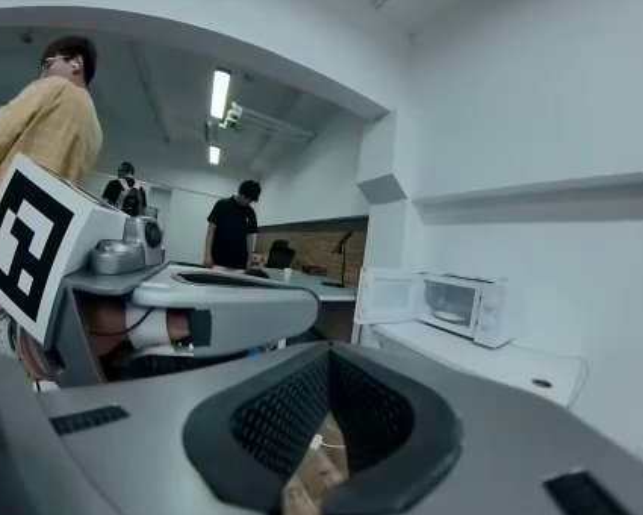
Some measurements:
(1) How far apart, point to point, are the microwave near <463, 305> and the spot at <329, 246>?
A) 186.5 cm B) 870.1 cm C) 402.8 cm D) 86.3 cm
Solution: A
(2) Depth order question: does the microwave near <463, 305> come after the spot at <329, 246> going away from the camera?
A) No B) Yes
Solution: A
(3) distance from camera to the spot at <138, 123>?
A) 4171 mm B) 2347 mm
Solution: A
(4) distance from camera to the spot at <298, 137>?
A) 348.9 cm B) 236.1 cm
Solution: A
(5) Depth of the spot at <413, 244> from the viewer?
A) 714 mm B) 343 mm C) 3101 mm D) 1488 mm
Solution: D
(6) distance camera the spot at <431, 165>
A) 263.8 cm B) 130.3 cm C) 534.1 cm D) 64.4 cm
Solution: B
